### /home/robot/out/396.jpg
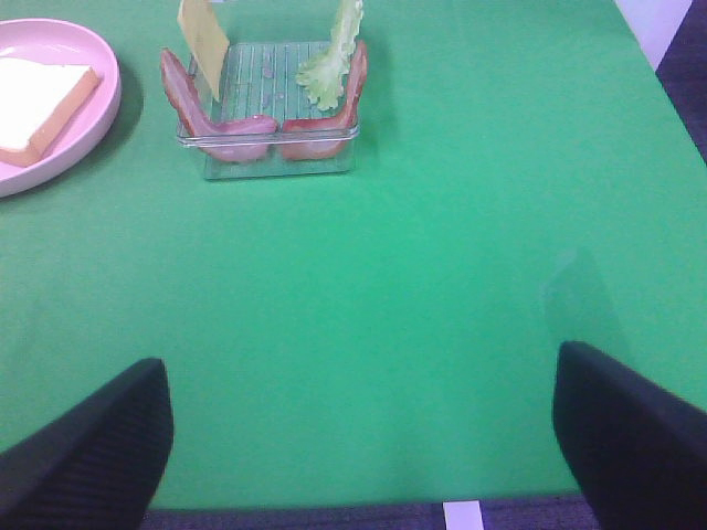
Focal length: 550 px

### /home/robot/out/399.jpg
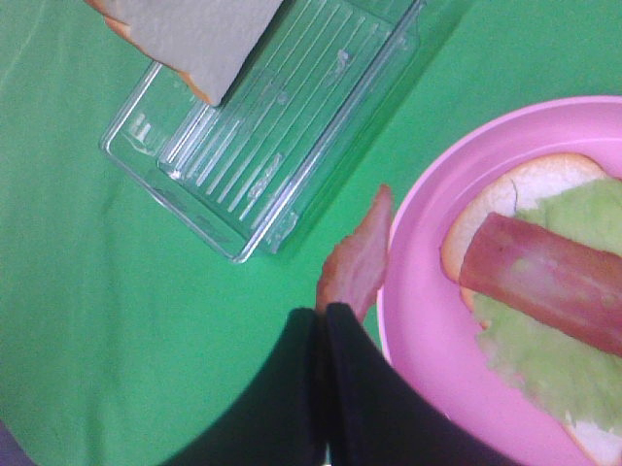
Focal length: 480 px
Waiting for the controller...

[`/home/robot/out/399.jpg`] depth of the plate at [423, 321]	27.0 centimetres
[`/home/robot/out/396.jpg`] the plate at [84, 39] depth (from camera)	49.7 centimetres
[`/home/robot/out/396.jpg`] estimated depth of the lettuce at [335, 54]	48.4 centimetres
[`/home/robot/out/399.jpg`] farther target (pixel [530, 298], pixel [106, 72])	pixel [106, 72]
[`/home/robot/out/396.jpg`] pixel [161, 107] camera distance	48.1 centimetres
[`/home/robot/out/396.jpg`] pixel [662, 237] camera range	39.6 centimetres
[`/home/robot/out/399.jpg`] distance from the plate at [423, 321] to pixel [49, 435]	27.7 centimetres
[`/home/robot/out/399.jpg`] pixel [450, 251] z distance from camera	25.8 centimetres
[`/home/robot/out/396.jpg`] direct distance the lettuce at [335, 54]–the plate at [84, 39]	22.4 centimetres
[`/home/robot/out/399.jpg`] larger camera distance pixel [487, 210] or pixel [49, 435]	pixel [49, 435]
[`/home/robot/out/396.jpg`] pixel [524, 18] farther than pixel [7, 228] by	14.0 centimetres
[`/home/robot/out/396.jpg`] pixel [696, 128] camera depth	142.5 centimetres
